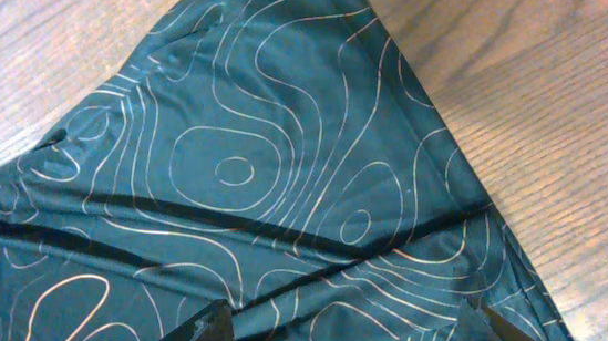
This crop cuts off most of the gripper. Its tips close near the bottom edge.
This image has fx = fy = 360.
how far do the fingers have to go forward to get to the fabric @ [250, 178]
0.162 m

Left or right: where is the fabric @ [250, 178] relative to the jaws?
Left

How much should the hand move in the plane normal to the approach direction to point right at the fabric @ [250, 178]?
Left by 0.065 m, down by 0.023 m

